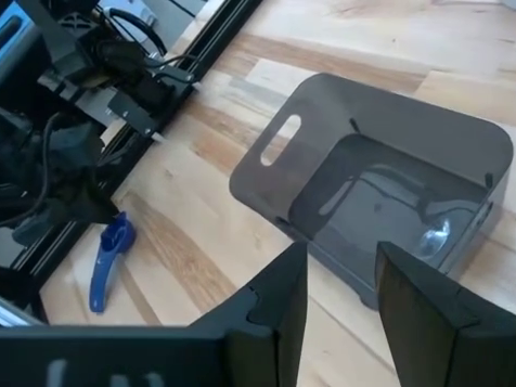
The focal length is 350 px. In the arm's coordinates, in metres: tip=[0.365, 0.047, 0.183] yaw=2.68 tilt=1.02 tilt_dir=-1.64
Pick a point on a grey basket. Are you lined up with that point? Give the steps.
Grey basket: pixel (375, 195)
Going straight down, the gripper lands at: (466, 342)
Gap right in the image ~ -0.052 m
Gap up in the image ~ 0.135 m
Image right, in the arm's axes = (cos(yaw), sin(yaw)) = (cos(2.68), sin(2.68)) = (-0.895, 0.445)
Image up, in the arm's axes = (-sin(yaw), cos(yaw)) = (-0.445, -0.895)
Move = gap right * image right + gap up * image up = -0.052 * (-0.895, 0.445) + 0.135 * (-0.445, -0.895) = (-0.014, -0.144) m
Target = tip + move = (0.365, 0.047) + (-0.014, -0.144) = (0.351, -0.097) m
Length of the move = sqrt((-0.014)**2 + (-0.144)**2) = 0.145 m
Lined up (within 0.02 m)? 0.145 >= 0.02, so no
